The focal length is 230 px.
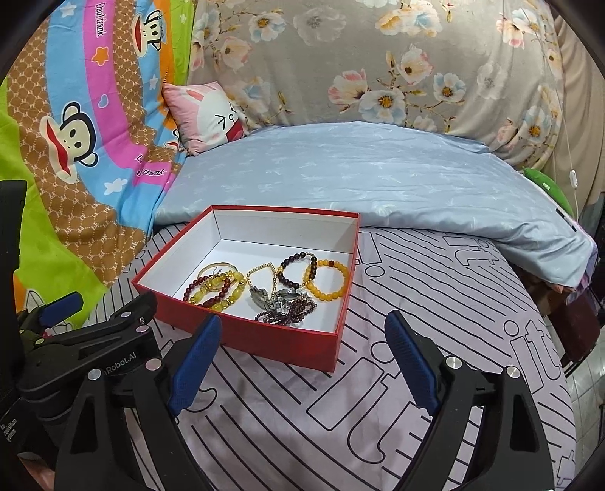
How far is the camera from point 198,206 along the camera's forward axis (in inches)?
16.13

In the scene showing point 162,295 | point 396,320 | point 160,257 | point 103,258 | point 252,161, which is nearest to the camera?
point 396,320

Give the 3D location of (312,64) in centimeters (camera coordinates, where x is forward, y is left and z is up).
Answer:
(77.4, -4.0, 82.5)

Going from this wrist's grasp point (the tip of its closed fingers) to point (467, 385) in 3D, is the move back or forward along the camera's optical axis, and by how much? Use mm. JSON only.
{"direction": "back", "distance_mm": 73}

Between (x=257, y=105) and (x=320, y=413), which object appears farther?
(x=257, y=105)

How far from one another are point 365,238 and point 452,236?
162 mm

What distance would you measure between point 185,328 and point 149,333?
0.521 ft

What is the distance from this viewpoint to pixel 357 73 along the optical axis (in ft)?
2.54

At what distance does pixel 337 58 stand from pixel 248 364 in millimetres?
1099

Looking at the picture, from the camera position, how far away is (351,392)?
0.18 metres

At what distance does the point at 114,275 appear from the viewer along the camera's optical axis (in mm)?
355

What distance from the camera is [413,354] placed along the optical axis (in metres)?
0.08

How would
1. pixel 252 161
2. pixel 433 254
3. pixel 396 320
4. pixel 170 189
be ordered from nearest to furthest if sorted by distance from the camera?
1. pixel 396 320
2. pixel 433 254
3. pixel 170 189
4. pixel 252 161

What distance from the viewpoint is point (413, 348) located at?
0.264 ft

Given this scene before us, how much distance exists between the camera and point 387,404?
0.16m

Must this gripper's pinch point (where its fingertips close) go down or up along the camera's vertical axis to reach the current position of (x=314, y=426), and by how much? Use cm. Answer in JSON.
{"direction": "down", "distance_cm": 10.5}

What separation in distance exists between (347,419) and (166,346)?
0.665 ft

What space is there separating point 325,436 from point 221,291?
202mm

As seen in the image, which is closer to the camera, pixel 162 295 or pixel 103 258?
pixel 162 295

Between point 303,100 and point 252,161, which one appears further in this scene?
point 303,100

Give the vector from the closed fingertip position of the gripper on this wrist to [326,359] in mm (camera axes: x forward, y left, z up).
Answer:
(50, -17, -50)

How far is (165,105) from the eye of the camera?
67.3cm

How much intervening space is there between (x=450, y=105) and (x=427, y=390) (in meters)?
1.20

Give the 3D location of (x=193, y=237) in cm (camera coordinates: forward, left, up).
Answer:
(31.4, 16.0, 2.4)

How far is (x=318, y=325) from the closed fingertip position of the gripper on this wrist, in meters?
0.12

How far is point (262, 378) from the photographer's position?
0.19m

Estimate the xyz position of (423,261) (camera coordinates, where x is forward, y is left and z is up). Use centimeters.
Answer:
(30.2, -16.9, -1.0)
